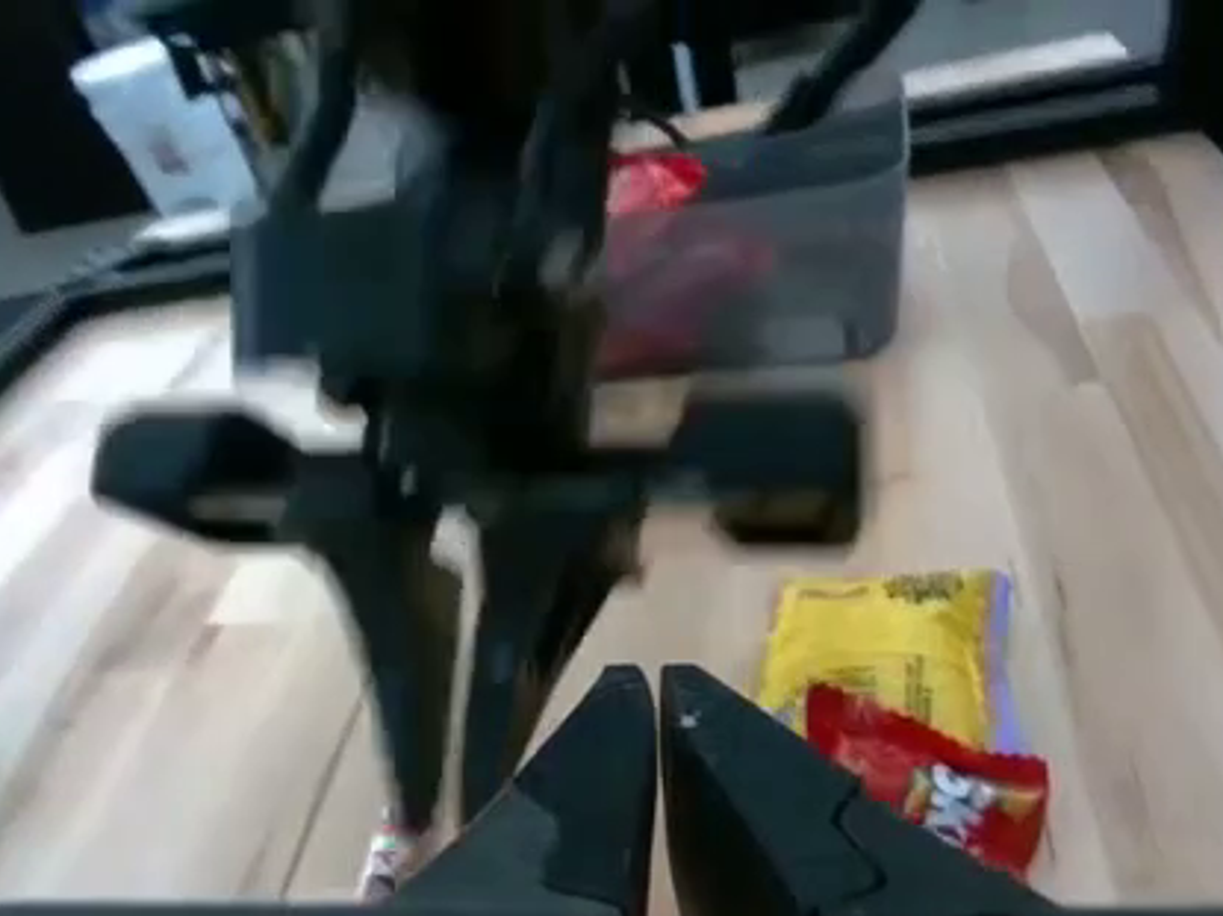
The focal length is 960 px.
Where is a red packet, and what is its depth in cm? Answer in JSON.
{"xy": [968, 793], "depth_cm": 22.8}
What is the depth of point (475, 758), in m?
0.212
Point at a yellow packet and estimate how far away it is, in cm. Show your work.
Position in the image: (897, 637)
Edge pixels: (767, 659), (1003, 659)
Apparent size = 1003 − 767 = 236 px
Real size ≈ 6.6 cm
Depth = focal length × real size ÷ apparent size = 960 × 6.6 ÷ 236 = 26.8 cm
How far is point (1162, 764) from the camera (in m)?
0.244
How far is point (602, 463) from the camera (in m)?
0.217
